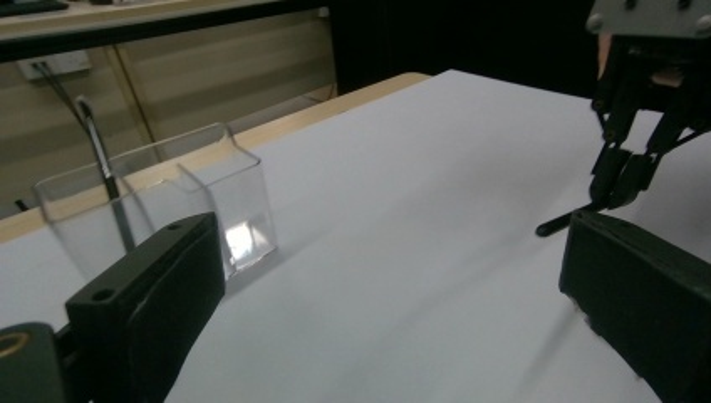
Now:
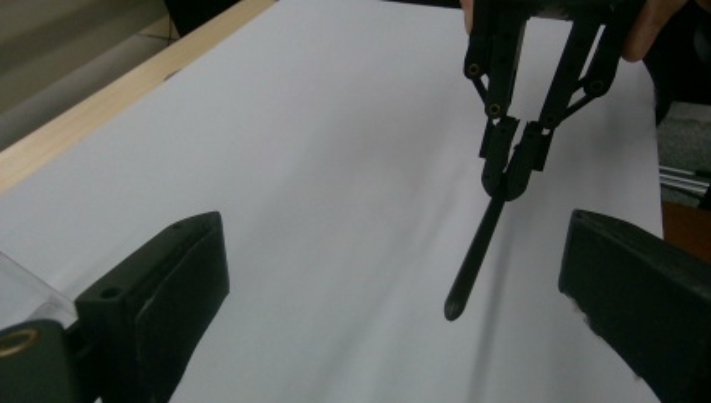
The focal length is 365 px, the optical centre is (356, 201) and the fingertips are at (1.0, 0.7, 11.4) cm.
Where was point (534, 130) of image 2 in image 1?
[641, 156]
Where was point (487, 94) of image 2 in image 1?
[606, 124]
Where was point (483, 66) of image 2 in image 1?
[607, 103]
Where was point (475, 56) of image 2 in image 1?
[602, 94]
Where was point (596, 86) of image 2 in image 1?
[698, 123]
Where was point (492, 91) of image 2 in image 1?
[611, 120]
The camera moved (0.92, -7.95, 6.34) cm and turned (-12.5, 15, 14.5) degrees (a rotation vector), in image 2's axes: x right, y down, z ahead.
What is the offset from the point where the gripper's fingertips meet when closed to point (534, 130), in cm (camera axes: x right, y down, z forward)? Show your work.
Match in image 1: (641, 156)
Lens distortion: small
With the camera's turn undone = (641, 156) rotated by (12.5, -15, -14.5) degrees = (497, 30)
Shift in y = 30 − 130 = -100 px
Pixels from centre = 30 − 201 = -171 px
Depth = (focal length × move down − pixels from centre × move ahead) / shift = (365 × (-7.95) − (-171) × 6.34) / (-100) = (-2901.75 − (-1084.14)) / (-100) = -1817.61 / (-100) = 18.2 cm
Right of the camera = (x − centre x) × depth / focal length = (534 − 356) × 18.2 / 365 = 8.9 cm
Down from the camera = (y − centre y) × depth / focal length = (130 − 201) × 18.2 / 365 = -3.5 cm
From the fingertips = (right, down, depth) − fingertips = (8.9, -3.5, 18.2) − (1.0, 0.7, 11.4) = (7.9, -4.2, 6.8) cm
Is that point where the fingertips would close? no
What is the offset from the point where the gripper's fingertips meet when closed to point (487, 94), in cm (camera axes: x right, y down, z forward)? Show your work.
Match in image 1: (606, 124)
Lens distortion: small
With the camera's turn undone = (606, 124) rotated by (12.5, -15, -14.5) degrees = (465, 4)
Shift in y = 4 − 94 = -90 px
Pixels from centre = 4 − 201 = -197 px
Depth = (focal length × move down − pixels from centre × move ahead) / shift = (365 × (-7.95) − (-197) × 6.34) / (-90) = (-2901.75 − (-1248.98)) / (-90) = -1652.77 / (-90) = 18.4 cm
Right of the camera = (x − centre x) × depth / focal length = (487 − 356) × 18.4 / 365 = 6.6 cm
Down from the camera = (y − centre y) × depth / focal length = (94 − 201) × 18.4 / 365 = -5.4 cm
From the fingertips = (right, down, depth) − fingertips = (6.6, -5.4, 18.4) − (1.0, 0.7, 11.4) = (5.6, -6.1, 7.0) cm
Is that point where the fingertips would close? no
